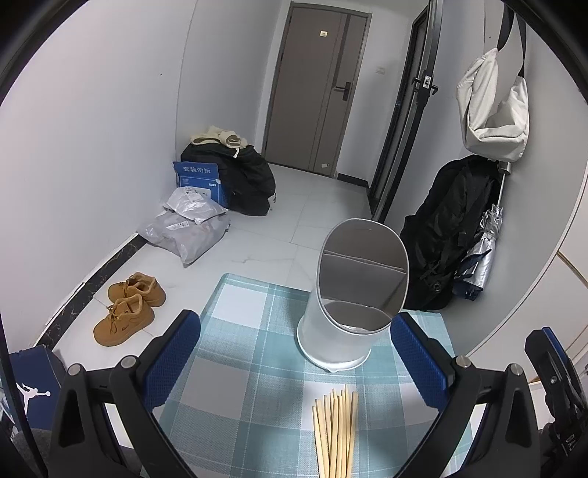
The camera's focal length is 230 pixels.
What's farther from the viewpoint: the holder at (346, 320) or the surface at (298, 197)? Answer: the surface at (298, 197)
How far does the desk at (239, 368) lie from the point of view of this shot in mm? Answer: approximately 261 millimeters
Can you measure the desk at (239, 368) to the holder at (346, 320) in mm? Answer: approximately 151 millimeters
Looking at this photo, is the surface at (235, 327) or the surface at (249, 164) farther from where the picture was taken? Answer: the surface at (249, 164)
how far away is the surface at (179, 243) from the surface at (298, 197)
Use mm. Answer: approximately 1112 millimeters
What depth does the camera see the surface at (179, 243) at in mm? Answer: approximately 905 millimeters
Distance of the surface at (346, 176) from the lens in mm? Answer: approximately 2376 millimeters
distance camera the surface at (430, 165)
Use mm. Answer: approximately 802 millimeters
